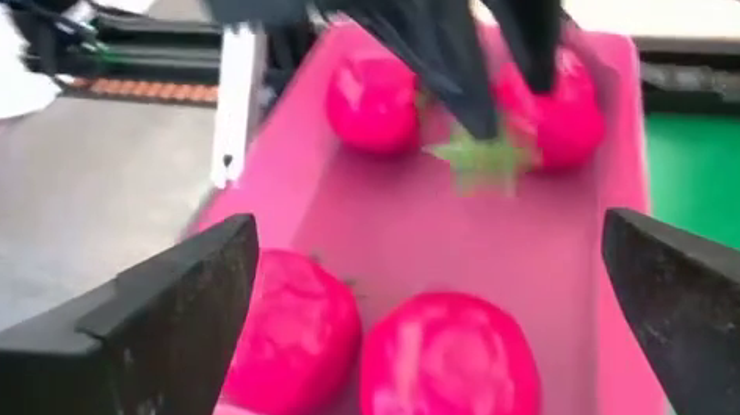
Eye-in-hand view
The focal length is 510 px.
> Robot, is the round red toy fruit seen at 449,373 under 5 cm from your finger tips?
no
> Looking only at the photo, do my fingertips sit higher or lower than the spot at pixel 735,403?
higher
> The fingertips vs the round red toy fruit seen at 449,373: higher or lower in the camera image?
higher
